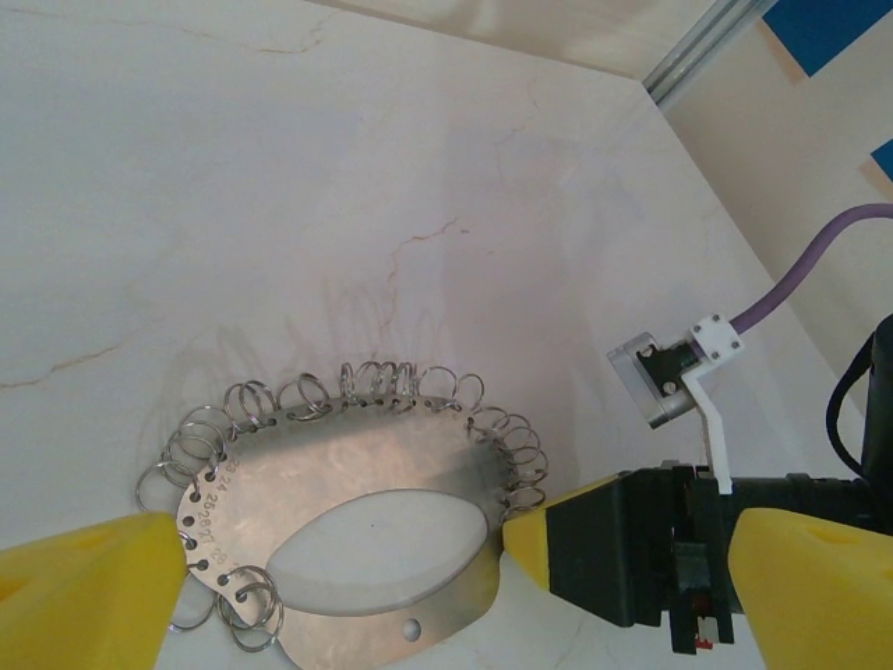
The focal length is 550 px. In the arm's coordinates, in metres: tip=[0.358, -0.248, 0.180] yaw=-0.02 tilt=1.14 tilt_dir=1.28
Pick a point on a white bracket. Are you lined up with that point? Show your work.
White bracket: at (720, 342)
Where the gripper would land if it went straight down: (247, 637)
Offset right in the image ≈ 0.145 m
Offset up in the image ≈ 0.104 m
Image right, in the arm's axes = (cos(yaw), sin(yaw)) = (cos(-0.02), sin(-0.02)) = (1.000, -0.020)
Image up, in the arm's axes = (-sin(yaw), cos(yaw)) = (0.020, 1.000)
Move = offset right × image right + offset up × image up = 0.145 × (1.000, -0.020) + 0.104 × (0.020, 1.000) = (0.147, 0.101) m
Target = tip + move = (0.358, -0.248) + (0.147, 0.101) = (0.505, -0.147) m
Distance to move = √(0.147² + 0.101²) = 0.178 m
Lined up (within 0.02 m)? 0.178 ≥ 0.02, so no
